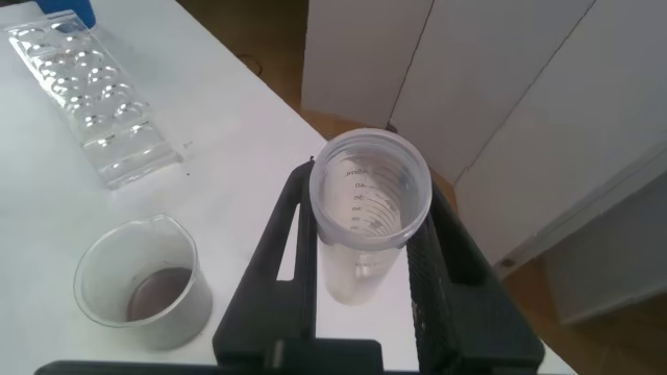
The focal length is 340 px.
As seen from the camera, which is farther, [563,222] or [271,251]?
[563,222]

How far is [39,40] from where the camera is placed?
0.408 meters

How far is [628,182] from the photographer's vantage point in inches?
26.30

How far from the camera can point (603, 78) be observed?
28.50 inches

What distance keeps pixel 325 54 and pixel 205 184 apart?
103.6 centimetres

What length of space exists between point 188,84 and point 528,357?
0.529 m

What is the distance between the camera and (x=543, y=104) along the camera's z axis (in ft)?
2.961

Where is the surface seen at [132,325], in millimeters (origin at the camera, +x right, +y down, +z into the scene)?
(-126, 85, 213)

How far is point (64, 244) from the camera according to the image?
13.28 inches

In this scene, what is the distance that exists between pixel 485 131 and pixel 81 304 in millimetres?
1196

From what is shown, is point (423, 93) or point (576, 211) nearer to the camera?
point (576, 211)

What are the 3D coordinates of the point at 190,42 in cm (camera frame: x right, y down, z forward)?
(-23.0, -24.4, 55.0)

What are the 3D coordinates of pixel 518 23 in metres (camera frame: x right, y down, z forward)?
(0.512, -0.459, 0.915)

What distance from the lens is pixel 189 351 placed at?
0.979 feet

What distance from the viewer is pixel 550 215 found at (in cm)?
82.0

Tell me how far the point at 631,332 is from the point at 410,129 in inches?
40.40

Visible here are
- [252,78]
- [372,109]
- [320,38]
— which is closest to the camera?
[252,78]

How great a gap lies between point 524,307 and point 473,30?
2.961 feet

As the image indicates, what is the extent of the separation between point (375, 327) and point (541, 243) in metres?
0.752

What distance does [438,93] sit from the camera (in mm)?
1222

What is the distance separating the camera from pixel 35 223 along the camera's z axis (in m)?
0.346

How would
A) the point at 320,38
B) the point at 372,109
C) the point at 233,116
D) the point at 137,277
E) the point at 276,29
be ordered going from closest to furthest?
the point at 137,277 → the point at 233,116 → the point at 320,38 → the point at 372,109 → the point at 276,29

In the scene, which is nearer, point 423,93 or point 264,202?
point 264,202
